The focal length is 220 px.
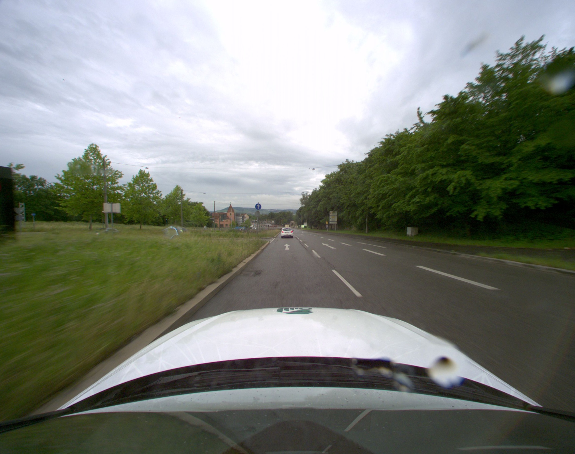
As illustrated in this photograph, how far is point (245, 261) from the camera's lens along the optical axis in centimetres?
868

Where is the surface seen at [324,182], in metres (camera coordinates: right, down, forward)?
(9.08, -11.69, 58.56)

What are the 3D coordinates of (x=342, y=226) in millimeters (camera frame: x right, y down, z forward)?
(13835, 74, 58080)

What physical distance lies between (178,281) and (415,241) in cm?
1694

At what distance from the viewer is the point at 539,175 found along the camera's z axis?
10791 mm

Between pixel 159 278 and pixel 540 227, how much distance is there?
19.9m

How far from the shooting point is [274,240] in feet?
82.6

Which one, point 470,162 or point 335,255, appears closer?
point 335,255

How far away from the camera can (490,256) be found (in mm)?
8888

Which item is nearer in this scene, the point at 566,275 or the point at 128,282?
the point at 128,282

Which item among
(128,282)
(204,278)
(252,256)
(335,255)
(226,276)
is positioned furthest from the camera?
(335,255)

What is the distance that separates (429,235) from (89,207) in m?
46.4

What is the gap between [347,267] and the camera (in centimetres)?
783

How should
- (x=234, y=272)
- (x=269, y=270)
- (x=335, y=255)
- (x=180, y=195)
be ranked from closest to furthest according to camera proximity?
(x=234, y=272), (x=269, y=270), (x=335, y=255), (x=180, y=195)

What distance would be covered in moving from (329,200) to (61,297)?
6183 centimetres

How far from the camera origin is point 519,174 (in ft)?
38.6

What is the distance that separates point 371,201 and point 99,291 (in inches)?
1008

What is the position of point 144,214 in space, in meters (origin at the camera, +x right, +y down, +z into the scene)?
(-31.43, -2.39, 46.16)

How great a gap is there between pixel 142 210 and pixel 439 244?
53145 millimetres

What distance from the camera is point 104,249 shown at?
661 centimetres

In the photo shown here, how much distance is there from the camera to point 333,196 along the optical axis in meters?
50.7

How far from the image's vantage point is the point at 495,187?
11392 millimetres

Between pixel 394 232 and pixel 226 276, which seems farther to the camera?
pixel 394 232
